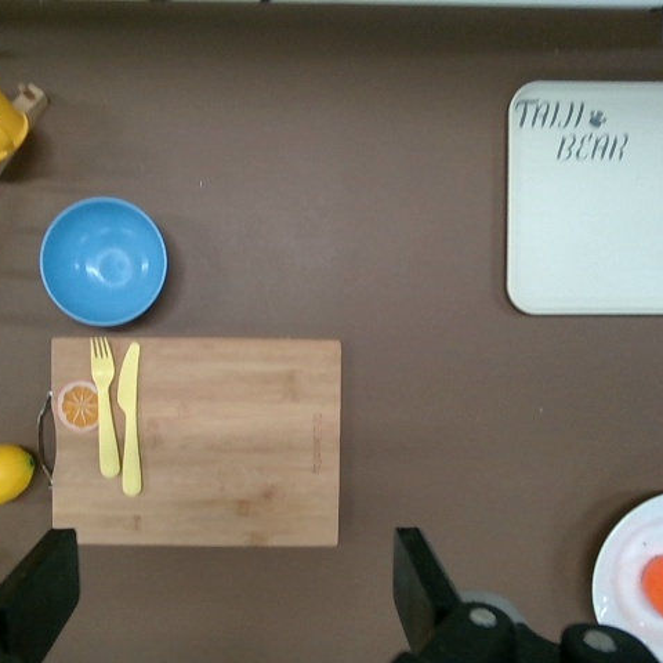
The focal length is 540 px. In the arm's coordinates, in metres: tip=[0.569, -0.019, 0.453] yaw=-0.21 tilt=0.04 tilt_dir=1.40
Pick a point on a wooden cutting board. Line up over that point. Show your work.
Wooden cutting board: at (236, 413)
Spot straight below the gripper: (263, 372)
Gap right in the image ≈ -0.032 m
Gap up in the image ≈ -0.047 m
Image right, in the arm's axes = (cos(yaw), sin(yaw)) = (cos(-0.21), sin(-0.21)) = (0.978, -0.208)
Image up, in the arm's axes = (-sin(yaw), cos(yaw)) = (0.208, 0.978)
Move = gap right * image right + gap up * image up = -0.032 * (0.978, -0.208) + (-0.047) * (0.208, 0.978) = (-0.041, -0.039) m
New position = tip + move = (0.569, -0.019) + (-0.041, -0.039) = (0.528, -0.058) m
Distance to move = sqrt((-0.041)^2 + (-0.039)^2) = 0.057 m
Lined up before moving (within 0.02 m)? 0.057 >= 0.02, so no
